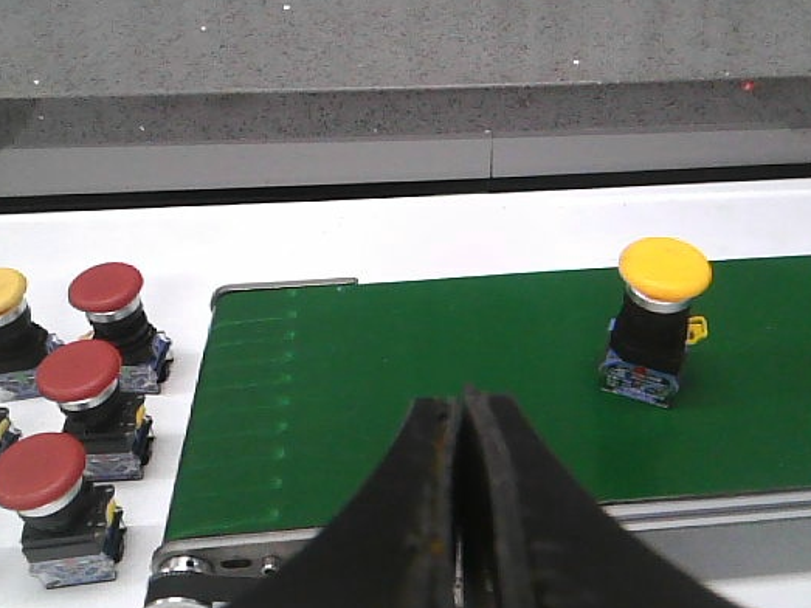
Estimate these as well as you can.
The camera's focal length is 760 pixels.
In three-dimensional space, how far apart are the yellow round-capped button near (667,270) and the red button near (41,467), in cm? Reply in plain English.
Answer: The vector from the yellow round-capped button near (667,270) to the red button near (41,467) has a length of 27.8 centimeters.
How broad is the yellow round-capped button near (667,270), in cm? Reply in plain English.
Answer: The true width of the yellow round-capped button near (667,270) is 3.8 centimeters.
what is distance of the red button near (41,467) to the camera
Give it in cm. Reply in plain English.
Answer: The red button near (41,467) sits 32.5 centimeters from the camera.
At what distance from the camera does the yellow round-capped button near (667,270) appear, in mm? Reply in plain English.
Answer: In this image, the depth of the yellow round-capped button near (667,270) is roughly 321 millimeters.
